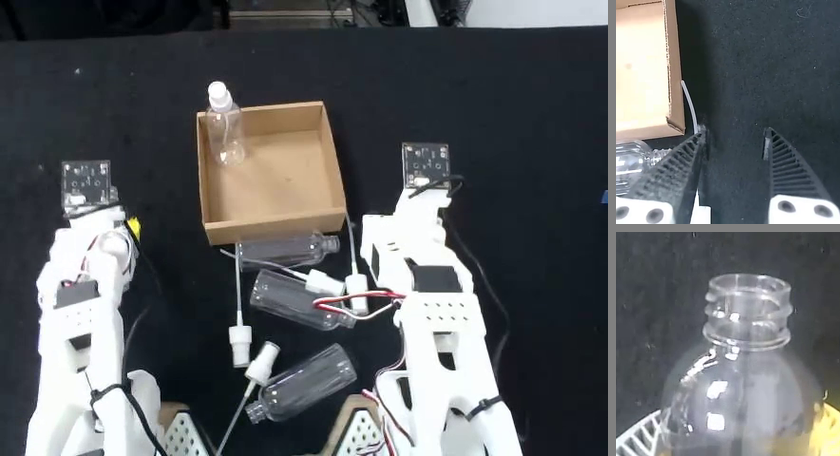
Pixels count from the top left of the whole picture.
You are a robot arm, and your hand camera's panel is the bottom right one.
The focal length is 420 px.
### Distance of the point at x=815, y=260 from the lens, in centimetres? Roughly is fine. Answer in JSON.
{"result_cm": 20}

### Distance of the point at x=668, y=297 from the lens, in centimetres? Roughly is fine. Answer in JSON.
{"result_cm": 21}

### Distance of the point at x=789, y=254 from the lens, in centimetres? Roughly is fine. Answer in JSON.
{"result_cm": 20}

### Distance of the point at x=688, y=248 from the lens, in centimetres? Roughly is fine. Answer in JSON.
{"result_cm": 22}

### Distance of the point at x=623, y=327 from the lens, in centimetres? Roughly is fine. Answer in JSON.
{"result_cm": 21}

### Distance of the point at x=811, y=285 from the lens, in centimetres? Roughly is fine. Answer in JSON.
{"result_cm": 20}

